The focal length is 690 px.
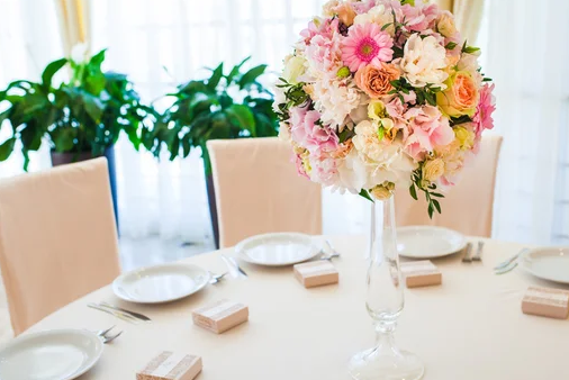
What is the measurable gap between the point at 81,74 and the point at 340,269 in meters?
2.44

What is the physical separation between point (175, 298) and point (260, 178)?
2.98 feet

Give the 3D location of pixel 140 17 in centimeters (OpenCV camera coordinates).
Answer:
(-83, -99, 392)

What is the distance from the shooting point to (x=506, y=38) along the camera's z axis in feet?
9.91

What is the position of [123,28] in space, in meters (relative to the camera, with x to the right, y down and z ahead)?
(-0.93, -0.93, 3.96)

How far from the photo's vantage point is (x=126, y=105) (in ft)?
12.1

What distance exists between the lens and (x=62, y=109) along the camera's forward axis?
3.45 metres

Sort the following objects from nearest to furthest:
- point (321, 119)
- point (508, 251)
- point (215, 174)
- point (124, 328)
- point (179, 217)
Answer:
point (321, 119)
point (124, 328)
point (508, 251)
point (215, 174)
point (179, 217)

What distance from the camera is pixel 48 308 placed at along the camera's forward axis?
1967mm

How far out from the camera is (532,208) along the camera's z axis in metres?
3.15

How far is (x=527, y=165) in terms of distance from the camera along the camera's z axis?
3.14m

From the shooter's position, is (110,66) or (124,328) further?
(110,66)

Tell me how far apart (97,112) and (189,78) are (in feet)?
2.24

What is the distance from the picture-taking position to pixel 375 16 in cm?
110

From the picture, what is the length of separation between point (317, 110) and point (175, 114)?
2.33 meters

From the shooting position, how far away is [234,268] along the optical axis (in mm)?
1787

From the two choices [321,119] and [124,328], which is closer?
[321,119]

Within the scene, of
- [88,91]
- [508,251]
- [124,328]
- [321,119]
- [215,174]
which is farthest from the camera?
[88,91]

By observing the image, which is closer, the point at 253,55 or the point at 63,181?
the point at 63,181

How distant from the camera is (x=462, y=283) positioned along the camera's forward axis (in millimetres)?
1624

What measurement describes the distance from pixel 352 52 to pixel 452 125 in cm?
21

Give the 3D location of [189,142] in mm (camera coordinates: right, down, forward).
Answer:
(-473, -238, 3420)

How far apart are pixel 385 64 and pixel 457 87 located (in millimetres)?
125
